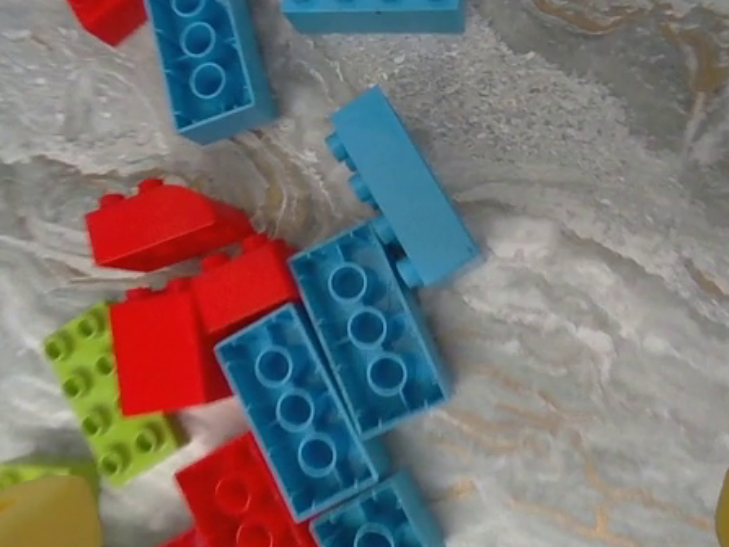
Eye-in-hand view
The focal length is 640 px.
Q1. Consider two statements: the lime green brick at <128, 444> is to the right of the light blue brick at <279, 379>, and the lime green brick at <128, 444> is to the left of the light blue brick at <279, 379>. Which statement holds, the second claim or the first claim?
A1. the second claim

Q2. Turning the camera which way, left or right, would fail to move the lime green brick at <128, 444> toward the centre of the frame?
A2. right

